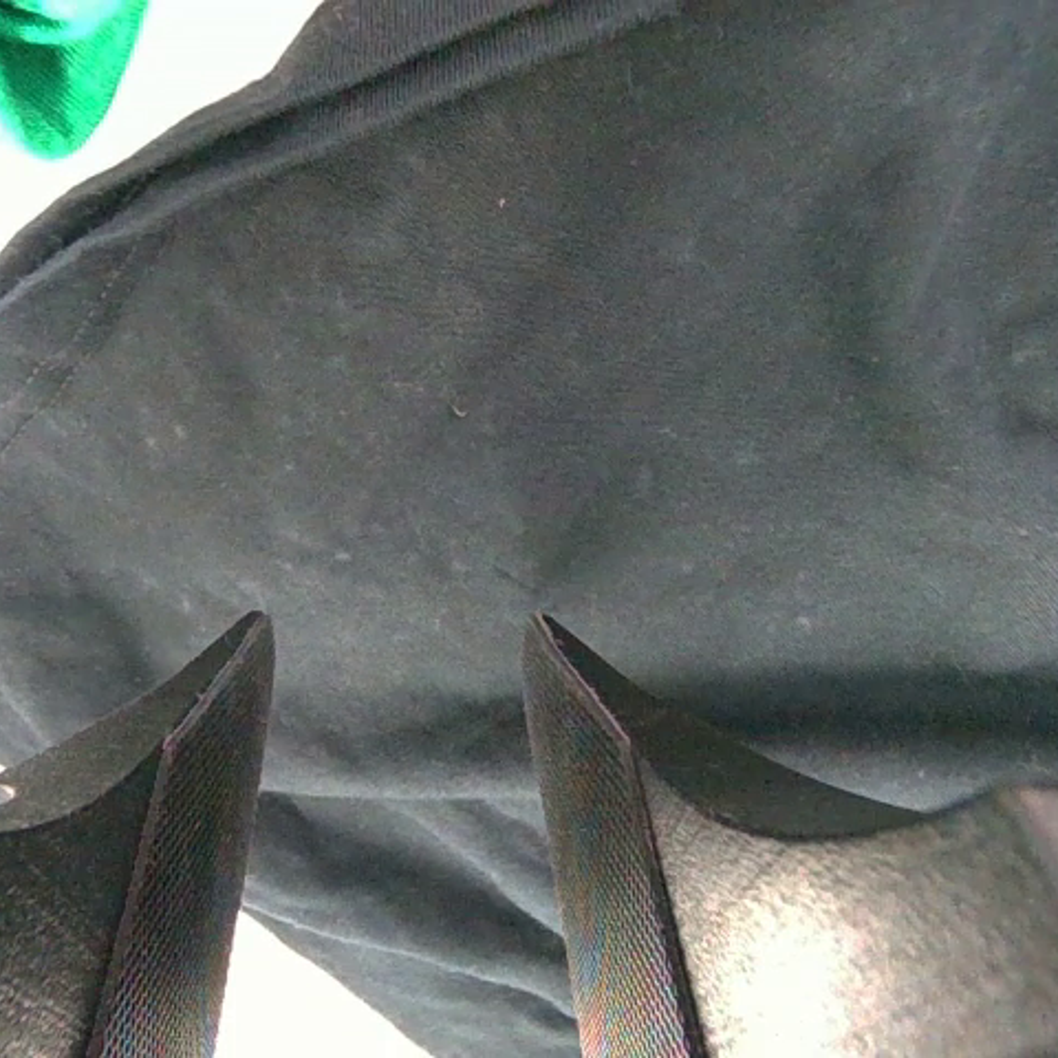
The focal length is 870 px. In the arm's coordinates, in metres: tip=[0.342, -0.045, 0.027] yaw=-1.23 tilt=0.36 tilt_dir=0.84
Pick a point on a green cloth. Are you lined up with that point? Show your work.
Green cloth: at (31, 67)
Where the gripper would land: (408, 595)
Gap right in the image ≈ -0.042 m
Gap up in the image ≈ 0.088 m
Image right, in the arm's axes = (cos(yaw), sin(yaw)) = (cos(-1.23), sin(-1.23)) = (0.334, -0.942)
Image up, in the arm's axes = (-sin(yaw), cos(yaw)) = (0.942, 0.334)
Move = gap right * image right + gap up * image up = -0.042 * (0.334, -0.942) + 0.088 * (0.942, 0.334) = (0.069, 0.069) m
New position = tip + move = (0.342, -0.045) + (0.069, 0.069) = (0.411, 0.024) m
Length of the move = sqrt(0.069^2 + 0.069^2) = 0.098 m
Lined up (within 0.02 m)? 0.098 >= 0.02, so no
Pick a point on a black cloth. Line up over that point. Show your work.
Black cloth: at (684, 331)
Where the gripper would land: (408, 595)
Gap right in the image ≈ 0.041 m
Gap up in the image ≈ 0.052 m
Image right, in the arm's axes = (cos(yaw), sin(yaw)) = (cos(-1.23), sin(-1.23)) = (0.334, -0.942)
Image up, in the arm's axes = (-sin(yaw), cos(yaw)) = (0.942, 0.334)
Move = gap right * image right + gap up * image up = 0.041 * (0.334, -0.942) + 0.052 * (0.942, 0.334) = (0.063, -0.021) m
New position = tip + move = (0.342, -0.045) + (0.063, -0.021) = (0.405, -0.066) m
Length of the move = sqrt(0.063^2 + (-0.021)^2) = 0.066 m
Lined up to begin with (within 0.02 m)? 0.066 >= 0.02, so no
